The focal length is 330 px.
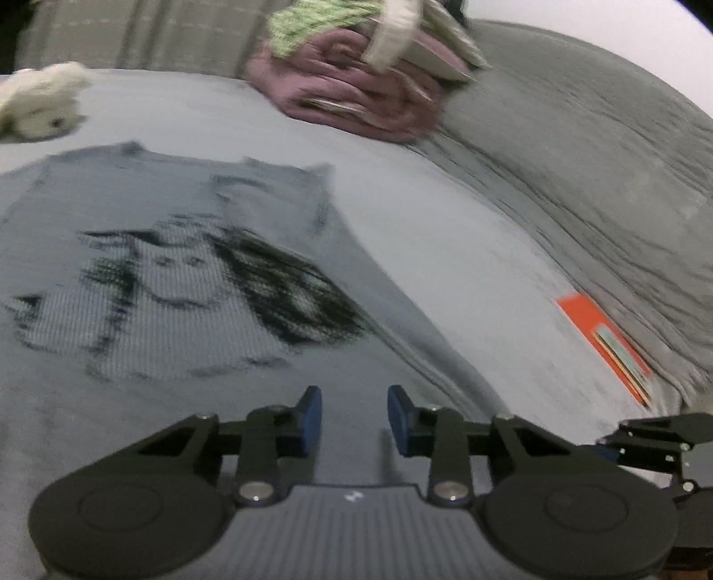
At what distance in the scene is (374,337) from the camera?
21.5 centimetres

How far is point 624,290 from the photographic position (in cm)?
49.3

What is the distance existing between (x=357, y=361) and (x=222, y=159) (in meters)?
0.309

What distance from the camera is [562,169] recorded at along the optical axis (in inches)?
25.01

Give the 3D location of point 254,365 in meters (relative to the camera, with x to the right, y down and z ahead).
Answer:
(-0.051, 0.027, 0.164)

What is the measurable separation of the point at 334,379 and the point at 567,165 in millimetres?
796

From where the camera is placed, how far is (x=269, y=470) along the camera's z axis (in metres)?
0.065

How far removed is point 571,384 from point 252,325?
30.1cm

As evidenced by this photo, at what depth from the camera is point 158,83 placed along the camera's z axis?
0.630 metres

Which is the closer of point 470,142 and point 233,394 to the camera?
point 233,394

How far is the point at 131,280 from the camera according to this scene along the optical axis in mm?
168

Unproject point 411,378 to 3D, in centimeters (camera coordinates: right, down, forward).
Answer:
(3.5, 4.1, 20.0)

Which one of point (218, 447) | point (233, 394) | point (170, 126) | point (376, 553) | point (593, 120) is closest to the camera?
point (376, 553)

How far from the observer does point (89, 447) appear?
0.097m

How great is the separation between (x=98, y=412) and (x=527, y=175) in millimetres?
918

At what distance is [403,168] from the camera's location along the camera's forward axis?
0.638 metres

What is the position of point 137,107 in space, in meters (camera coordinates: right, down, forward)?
(-0.397, -0.374, 0.422)

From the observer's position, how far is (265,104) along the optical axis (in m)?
0.715

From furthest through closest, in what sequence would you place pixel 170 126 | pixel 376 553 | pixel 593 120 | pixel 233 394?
pixel 593 120 → pixel 170 126 → pixel 233 394 → pixel 376 553

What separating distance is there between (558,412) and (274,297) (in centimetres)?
24.6

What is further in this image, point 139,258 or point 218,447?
point 139,258

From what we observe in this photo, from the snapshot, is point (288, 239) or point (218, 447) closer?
point (218, 447)

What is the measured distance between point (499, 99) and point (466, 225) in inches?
25.84
